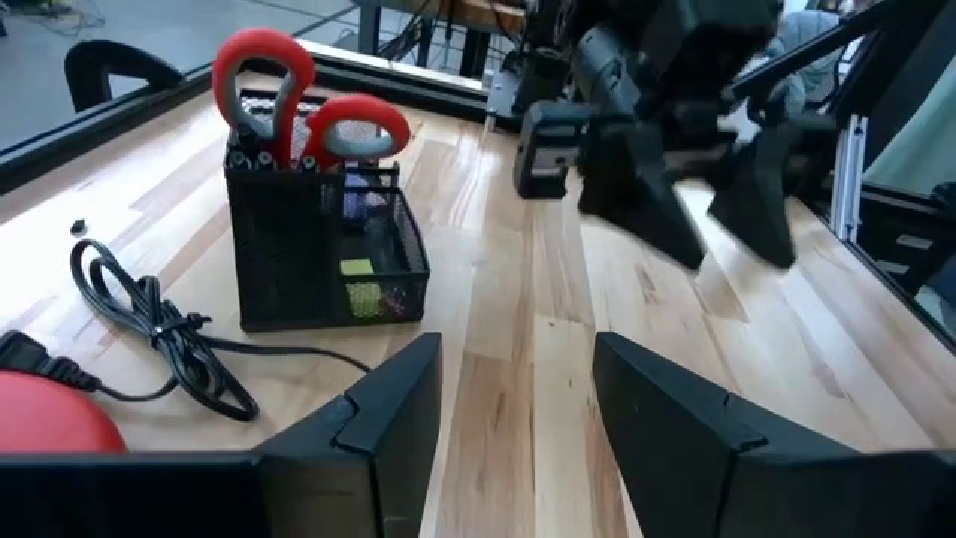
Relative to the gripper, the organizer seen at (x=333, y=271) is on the left.
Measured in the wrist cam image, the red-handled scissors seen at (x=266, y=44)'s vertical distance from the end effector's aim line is seventy-five millimetres up.
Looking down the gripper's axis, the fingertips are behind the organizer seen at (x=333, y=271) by one hundred fifty millimetres.
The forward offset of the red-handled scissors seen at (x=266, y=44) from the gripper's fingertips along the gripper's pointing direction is one hundred three millimetres.
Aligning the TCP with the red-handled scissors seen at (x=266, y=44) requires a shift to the left.
